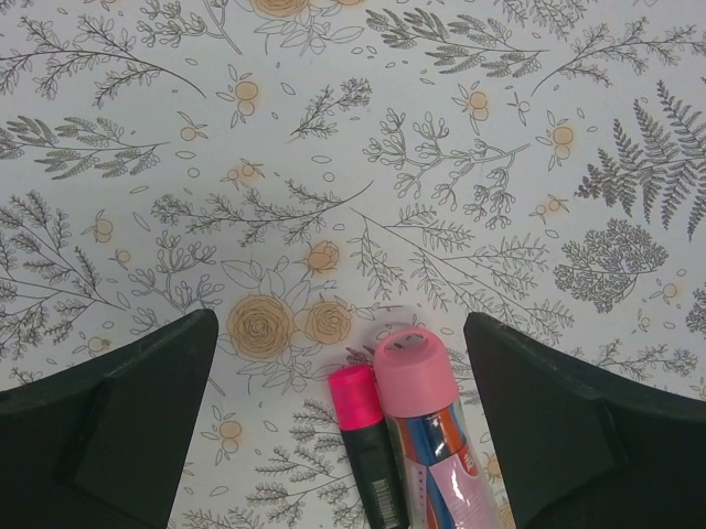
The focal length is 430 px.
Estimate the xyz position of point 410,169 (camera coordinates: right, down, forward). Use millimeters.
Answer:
(40, -60, 261)

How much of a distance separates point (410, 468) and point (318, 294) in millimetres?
111

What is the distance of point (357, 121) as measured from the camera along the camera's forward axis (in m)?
0.258

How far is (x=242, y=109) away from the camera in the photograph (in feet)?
0.832

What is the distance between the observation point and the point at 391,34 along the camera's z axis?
25.7cm

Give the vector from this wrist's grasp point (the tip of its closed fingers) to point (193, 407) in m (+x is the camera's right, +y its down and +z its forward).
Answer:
(-0.044, 0.024, -0.019)

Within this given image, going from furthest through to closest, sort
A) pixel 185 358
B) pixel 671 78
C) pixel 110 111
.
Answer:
pixel 671 78 → pixel 110 111 → pixel 185 358

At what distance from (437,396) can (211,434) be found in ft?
0.453

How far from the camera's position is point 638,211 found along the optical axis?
0.271 m

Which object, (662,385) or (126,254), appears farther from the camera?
(662,385)

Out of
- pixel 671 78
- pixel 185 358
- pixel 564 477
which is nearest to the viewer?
pixel 564 477

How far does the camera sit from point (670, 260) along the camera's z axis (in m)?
0.274

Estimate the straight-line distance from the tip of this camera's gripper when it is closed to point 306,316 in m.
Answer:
0.115

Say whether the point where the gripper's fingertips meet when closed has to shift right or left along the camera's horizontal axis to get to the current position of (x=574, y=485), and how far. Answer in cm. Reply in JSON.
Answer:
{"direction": "right", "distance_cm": 4.5}

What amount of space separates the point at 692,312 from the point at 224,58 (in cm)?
33.3

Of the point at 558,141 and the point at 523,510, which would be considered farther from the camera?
the point at 558,141

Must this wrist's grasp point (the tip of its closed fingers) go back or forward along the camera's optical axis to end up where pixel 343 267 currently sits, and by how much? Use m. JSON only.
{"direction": "forward", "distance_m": 0.112}

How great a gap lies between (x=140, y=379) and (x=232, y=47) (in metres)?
0.220

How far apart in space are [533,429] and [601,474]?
27 mm

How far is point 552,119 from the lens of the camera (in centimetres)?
26.5

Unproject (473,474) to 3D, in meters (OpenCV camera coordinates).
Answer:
(0.070, 0.112, 0.233)

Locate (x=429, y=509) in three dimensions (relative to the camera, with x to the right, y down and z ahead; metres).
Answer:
(0.046, 0.129, 0.230)

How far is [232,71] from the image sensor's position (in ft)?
0.828

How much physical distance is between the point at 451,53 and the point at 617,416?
247mm

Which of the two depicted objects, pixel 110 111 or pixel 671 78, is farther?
pixel 671 78

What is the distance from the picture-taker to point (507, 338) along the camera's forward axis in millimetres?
114

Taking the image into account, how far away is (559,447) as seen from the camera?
0.282ft
